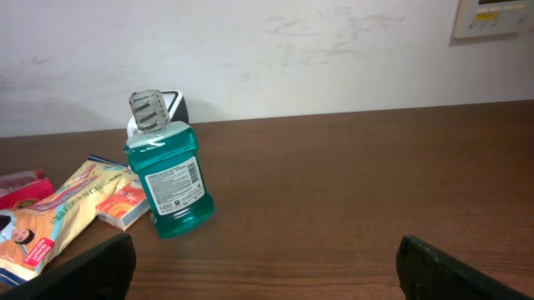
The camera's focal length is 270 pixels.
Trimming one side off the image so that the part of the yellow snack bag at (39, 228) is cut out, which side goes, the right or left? left
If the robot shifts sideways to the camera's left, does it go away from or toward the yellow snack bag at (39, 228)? toward
